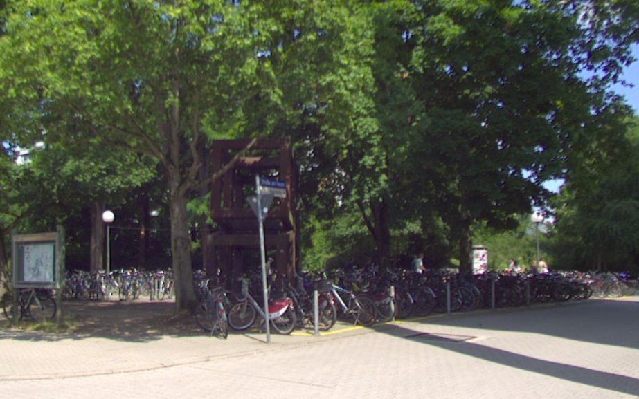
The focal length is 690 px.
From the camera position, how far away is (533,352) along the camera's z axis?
12.0m

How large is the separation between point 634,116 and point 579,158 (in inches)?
259

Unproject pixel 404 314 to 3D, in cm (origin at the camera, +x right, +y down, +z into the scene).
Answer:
(196, 264, 1655)

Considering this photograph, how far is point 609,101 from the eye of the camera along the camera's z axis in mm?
26926

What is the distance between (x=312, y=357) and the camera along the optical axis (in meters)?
11.0

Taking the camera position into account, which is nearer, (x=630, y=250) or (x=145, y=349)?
(x=145, y=349)

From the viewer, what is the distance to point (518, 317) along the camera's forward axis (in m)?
20.0

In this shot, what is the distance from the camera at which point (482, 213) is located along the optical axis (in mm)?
19869

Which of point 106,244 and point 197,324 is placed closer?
point 197,324

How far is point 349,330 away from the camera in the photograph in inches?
589

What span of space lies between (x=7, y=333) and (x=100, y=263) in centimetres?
2461

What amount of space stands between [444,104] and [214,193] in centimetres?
712

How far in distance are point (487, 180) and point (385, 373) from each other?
35.9 feet

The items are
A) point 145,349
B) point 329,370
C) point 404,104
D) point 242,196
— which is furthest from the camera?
point 242,196

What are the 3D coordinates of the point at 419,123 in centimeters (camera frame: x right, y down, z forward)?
(207, -154, 1521)

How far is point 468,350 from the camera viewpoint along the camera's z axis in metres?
12.2

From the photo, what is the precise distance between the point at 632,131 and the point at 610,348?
15.3 metres

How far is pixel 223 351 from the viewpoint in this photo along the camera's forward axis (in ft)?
38.8

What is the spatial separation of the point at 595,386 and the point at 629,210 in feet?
144

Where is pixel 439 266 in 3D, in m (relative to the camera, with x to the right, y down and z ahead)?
(8.36, 4.71, 50.43)

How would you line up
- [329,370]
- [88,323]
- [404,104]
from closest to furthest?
[329,370], [404,104], [88,323]

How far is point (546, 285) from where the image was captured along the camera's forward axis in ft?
87.3
